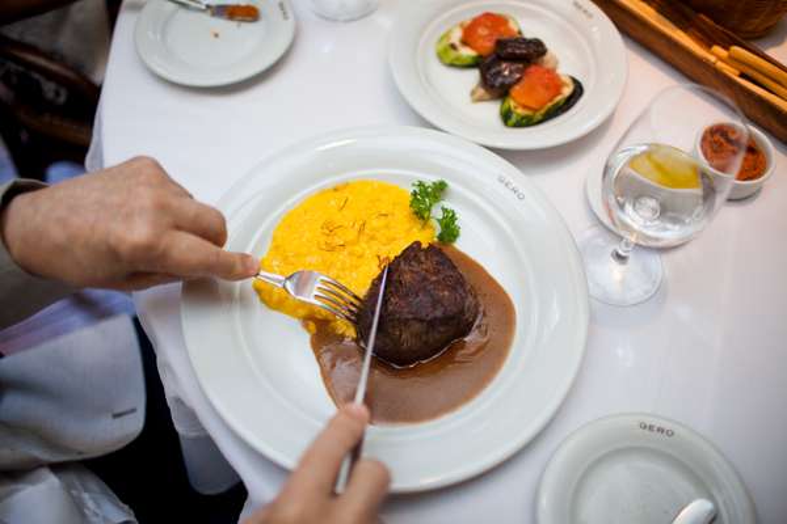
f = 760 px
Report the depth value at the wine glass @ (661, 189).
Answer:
59 centimetres
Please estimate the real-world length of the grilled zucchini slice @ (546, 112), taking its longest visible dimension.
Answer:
8 centimetres
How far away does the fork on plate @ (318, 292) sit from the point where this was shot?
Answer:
59 centimetres
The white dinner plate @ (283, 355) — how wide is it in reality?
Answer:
30 centimetres
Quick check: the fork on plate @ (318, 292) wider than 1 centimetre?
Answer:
yes
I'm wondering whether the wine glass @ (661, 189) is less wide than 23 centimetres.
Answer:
yes
